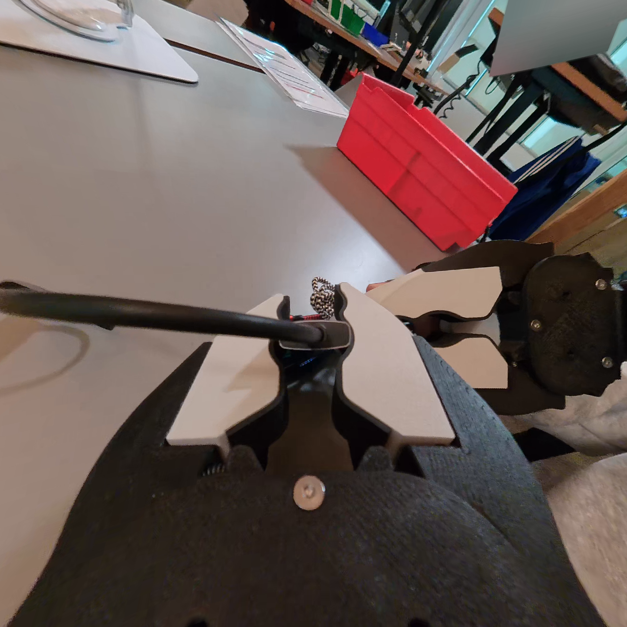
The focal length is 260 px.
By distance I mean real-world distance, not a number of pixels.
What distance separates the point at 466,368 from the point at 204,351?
125 mm

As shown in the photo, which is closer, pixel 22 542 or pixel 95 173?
pixel 22 542

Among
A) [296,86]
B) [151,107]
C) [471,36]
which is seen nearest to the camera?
[151,107]

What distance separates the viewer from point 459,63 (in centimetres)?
452.2

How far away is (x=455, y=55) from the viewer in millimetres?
3398

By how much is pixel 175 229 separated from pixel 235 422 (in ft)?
0.616

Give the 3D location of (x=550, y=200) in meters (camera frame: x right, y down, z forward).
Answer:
(1.344, -0.645, 1.495)

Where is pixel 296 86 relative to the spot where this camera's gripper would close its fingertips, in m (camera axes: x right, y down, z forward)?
(-0.035, -0.466, 0.408)

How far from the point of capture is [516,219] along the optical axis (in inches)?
64.45

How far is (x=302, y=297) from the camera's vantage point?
0.227m

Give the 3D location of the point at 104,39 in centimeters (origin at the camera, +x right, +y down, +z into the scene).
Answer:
(-23.3, -30.5, 29.3)

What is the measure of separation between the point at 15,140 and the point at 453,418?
0.303 m

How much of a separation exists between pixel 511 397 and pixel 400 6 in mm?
1257

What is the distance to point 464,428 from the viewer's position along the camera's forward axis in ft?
0.212

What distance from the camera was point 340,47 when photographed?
2169 mm

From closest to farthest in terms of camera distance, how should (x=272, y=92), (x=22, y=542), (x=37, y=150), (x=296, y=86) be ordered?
(x=22, y=542) → (x=37, y=150) → (x=272, y=92) → (x=296, y=86)

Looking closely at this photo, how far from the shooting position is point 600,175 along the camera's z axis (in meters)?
3.759

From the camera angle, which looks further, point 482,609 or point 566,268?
point 566,268

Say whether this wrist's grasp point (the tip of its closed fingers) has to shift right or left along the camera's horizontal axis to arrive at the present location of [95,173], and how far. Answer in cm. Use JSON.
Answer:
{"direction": "left", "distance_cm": 16.2}

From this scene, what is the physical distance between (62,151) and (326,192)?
0.264 metres

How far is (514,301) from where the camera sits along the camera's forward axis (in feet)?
0.456

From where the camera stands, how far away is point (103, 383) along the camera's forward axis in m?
0.130

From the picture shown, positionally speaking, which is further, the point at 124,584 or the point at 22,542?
the point at 22,542

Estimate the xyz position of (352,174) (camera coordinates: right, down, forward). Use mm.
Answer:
(66, -232, 438)

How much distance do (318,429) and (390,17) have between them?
14.905 feet

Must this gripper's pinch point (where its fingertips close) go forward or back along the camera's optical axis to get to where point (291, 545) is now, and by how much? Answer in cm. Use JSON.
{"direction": "back", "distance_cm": 10.0}

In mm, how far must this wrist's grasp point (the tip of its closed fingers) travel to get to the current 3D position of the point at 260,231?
135
